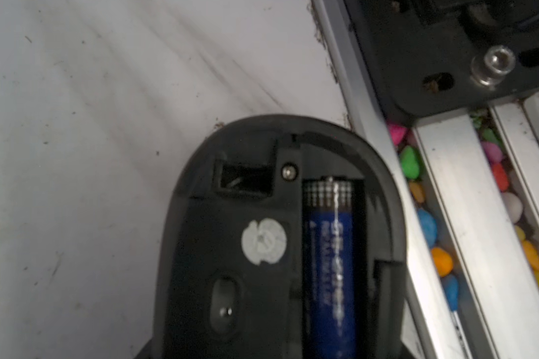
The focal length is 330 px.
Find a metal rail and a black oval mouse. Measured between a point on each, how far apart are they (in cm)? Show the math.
Metal rail: at (471, 233), depth ~ 11.1 cm
Black oval mouse: at (260, 245), depth ~ 7.0 cm
Gap across the image ~ 6.9 cm
Depth gap = 11.1 - 7.0 = 4.1 cm
Straight-line distance = sqrt(gap across the image**2 + depth gap**2) = sqrt(6.9**2 + 4.1**2) = 8.0 cm
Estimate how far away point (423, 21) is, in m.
0.12
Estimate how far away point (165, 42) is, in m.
0.13
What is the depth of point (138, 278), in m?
0.11
